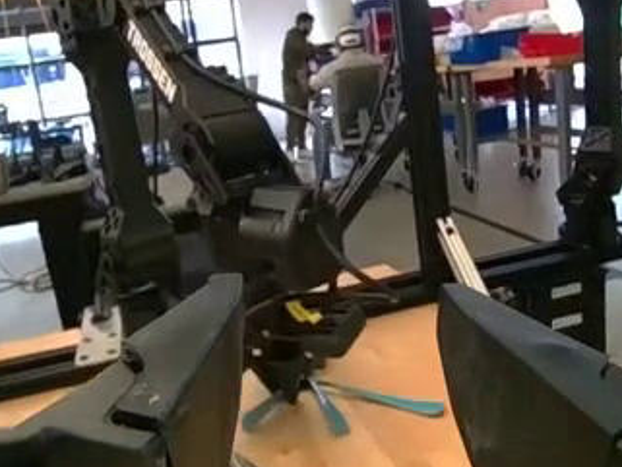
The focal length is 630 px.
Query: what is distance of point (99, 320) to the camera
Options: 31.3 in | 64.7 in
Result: 31.3 in
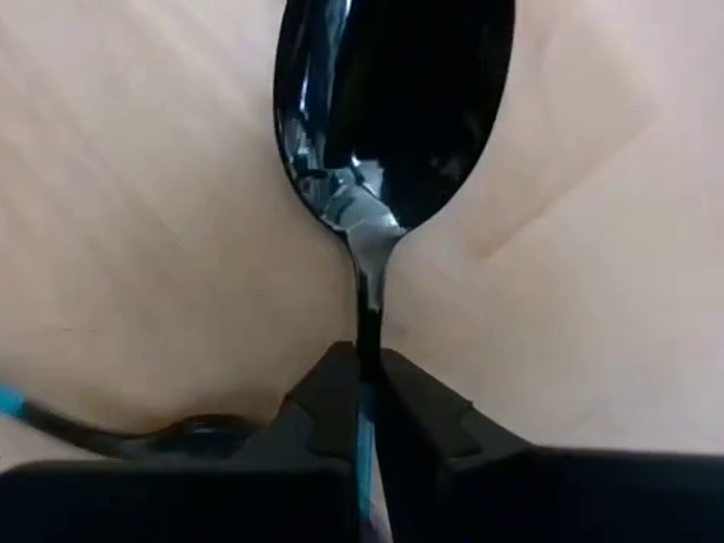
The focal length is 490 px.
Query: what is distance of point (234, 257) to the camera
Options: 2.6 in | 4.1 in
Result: 4.1 in
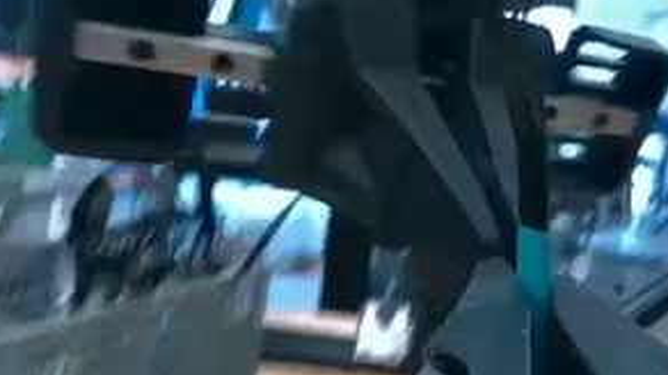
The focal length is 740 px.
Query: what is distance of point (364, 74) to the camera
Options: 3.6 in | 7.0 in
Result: 7.0 in
